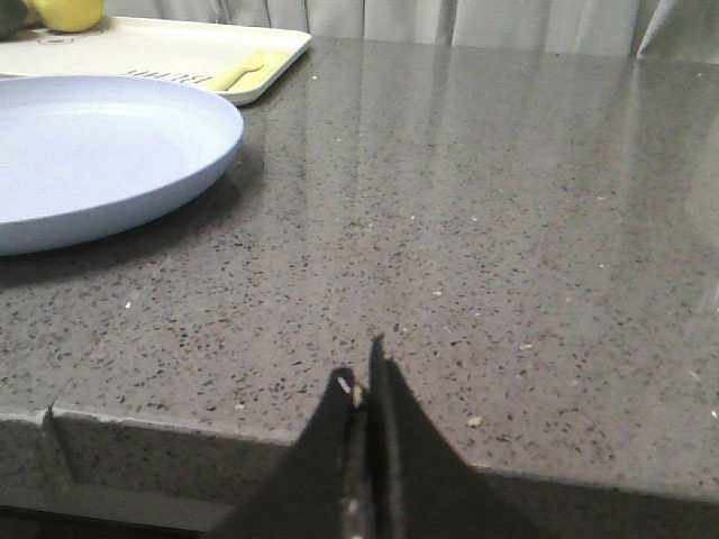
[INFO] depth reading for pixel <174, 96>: 0.390 meters
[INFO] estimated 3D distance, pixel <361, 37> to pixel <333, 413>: 0.689 meters
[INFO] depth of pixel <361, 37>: 0.709 meters
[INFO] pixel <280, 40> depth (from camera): 0.647 meters
